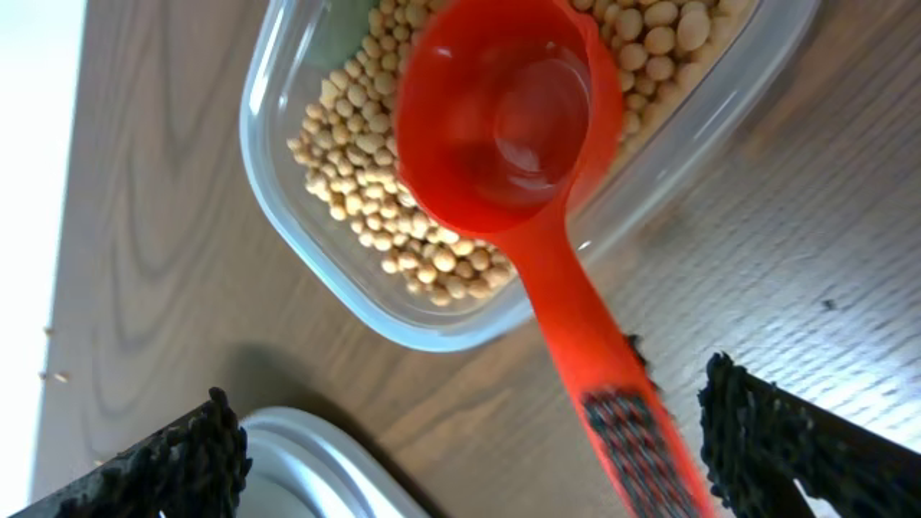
**Question:** Should the TCP slide left or right to align with the scoop? Answer in a sentence.
**Answer:** To reach the scoop, the hand has to go right.

**Question:** Homework: in the wrist camera image, how far above or below the gripper axis is the scoop, in centimetres? Answer in a sentence.
**Answer:** Viewed through the wrist-mounted camera, the scoop is displaced vertically from the gripper's boresight by 5 cm up.

**Question:** Compute the distance along the gripper's forward axis from the finger tips to the scoop. (Unit: centimetres) Answer in a sentence.
**Answer:** For the fingertips to be even with the scoop, the arm must advance 8 cm.

